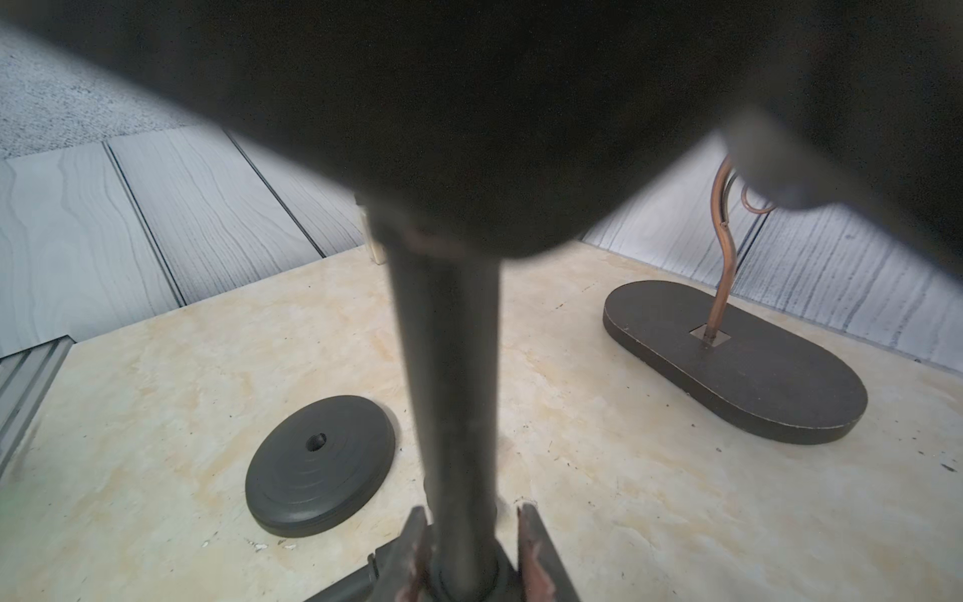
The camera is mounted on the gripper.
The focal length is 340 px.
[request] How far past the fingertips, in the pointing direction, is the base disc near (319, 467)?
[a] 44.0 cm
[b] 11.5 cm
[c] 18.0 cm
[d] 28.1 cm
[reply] b
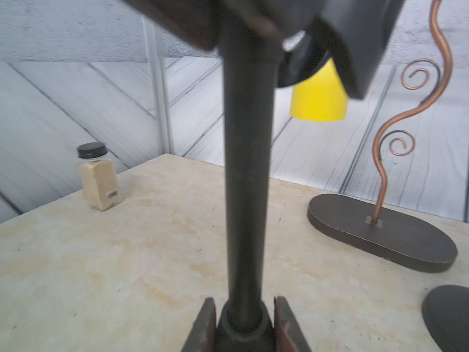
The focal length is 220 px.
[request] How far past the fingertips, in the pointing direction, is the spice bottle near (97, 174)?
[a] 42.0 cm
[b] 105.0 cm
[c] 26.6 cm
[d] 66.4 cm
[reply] c
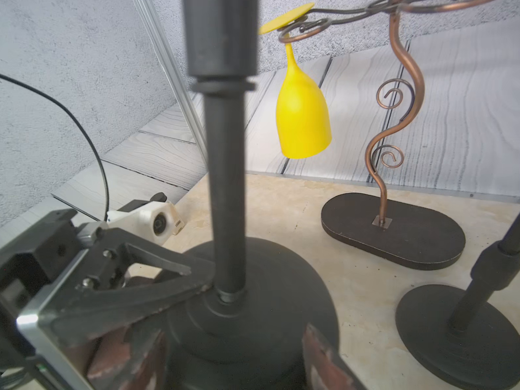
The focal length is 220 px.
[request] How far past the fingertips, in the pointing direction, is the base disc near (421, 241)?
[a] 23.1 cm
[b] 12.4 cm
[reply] a
